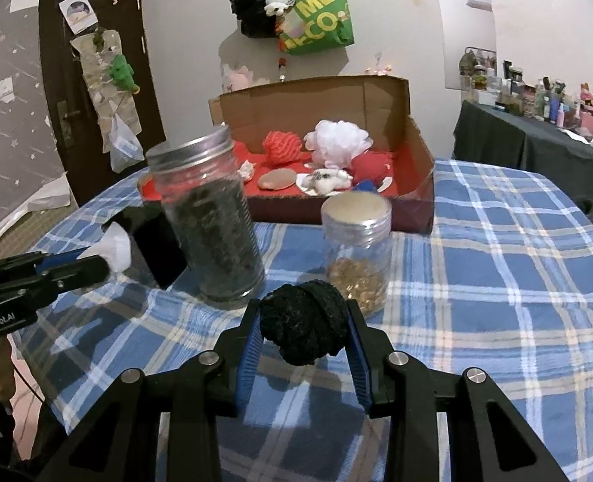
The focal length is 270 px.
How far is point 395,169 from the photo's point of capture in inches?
14.49

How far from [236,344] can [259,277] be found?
11.9 centimetres

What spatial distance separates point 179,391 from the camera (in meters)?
0.061

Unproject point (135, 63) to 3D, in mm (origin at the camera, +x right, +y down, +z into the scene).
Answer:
(-1038, -1129, 1184)

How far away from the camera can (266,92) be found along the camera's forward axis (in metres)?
0.435

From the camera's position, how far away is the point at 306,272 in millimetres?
221

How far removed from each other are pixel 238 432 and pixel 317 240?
17.6cm

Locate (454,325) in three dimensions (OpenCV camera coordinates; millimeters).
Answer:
(107, 58, 151)

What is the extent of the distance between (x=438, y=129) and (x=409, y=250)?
1.235m

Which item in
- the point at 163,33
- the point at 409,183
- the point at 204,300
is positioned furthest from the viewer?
the point at 163,33

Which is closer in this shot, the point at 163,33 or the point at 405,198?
the point at 405,198

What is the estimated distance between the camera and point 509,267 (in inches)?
7.10

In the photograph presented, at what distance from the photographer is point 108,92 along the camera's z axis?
1039mm

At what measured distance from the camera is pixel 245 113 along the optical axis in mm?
470

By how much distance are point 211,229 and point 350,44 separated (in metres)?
1.218

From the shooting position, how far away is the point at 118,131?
1120 mm

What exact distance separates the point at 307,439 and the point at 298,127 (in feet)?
1.546

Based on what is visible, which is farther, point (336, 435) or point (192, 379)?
point (336, 435)

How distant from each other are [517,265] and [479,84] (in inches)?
47.96

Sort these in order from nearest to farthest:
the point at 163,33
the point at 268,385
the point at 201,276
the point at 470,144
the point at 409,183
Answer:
1. the point at 268,385
2. the point at 201,276
3. the point at 409,183
4. the point at 470,144
5. the point at 163,33

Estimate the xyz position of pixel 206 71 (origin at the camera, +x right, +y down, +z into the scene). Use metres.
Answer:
(-0.535, -0.999, 1.278)

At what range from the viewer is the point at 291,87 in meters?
0.419
